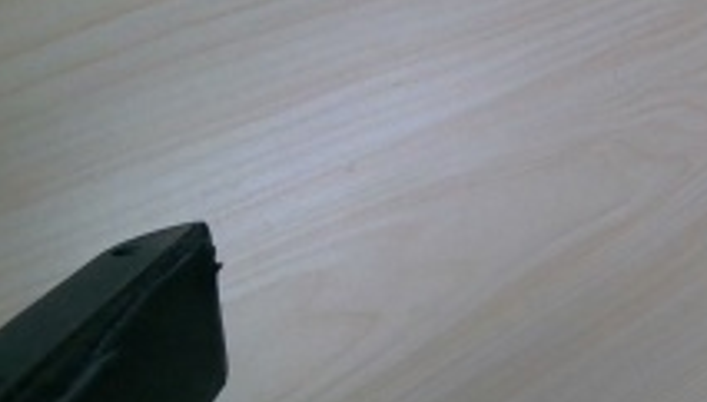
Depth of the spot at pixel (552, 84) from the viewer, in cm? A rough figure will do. 28 cm.
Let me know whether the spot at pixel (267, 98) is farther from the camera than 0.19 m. Yes.
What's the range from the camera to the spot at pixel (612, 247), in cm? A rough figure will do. 27 cm.
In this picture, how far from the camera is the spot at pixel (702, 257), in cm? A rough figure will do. 27 cm.
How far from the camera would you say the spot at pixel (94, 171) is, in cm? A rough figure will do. 25 cm.
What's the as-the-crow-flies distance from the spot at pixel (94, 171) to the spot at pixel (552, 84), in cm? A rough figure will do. 17 cm.
